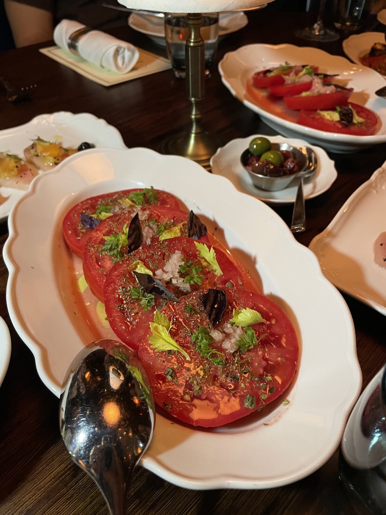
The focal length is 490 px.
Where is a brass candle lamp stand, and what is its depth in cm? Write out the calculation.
Location: (195, 93)
Endpoints: (193, 159), (197, 13)
Span in pixels = √((197 − 193)² + (159 − 13)²) = 146 px
True span ≈ 16.5 cm
Depth = focal length × true span / span in pixels = 490 × 16.5 / 146 = 55.4 cm
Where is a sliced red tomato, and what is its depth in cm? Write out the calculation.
Location: (225, 376)
Endpoints: (151, 382), (296, 339)
Span in pixels = √((296 − 151)² + (382 − 339)²) = 151 px
True span ≈ 10.6 cm
Depth = focal length × true span / span in pixels = 490 × 10.6 / 151 = 34.4 cm
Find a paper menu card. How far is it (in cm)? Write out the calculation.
Location: (105, 74)
Endpoints: (39, 51), (171, 67)
Span in pixels = √((171 − 39)² + (67 − 51)²) = 133 px
True span ≈ 20.4 cm
Depth = focal length × true span / span in pixels = 490 × 20.4 / 133 = 75.2 cm
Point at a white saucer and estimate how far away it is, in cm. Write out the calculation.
Location: (283, 196)
Endpoints: (210, 162), (334, 180)
Span in pixels = √((334 − 210)² + (180 − 162)²) = 125 px
True span ≈ 13.2 cm
Depth = focal length × true span / span in pixels = 490 × 13.2 / 125 = 51.7 cm
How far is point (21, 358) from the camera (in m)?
0.368
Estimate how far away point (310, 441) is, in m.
0.301
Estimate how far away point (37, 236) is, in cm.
42.4
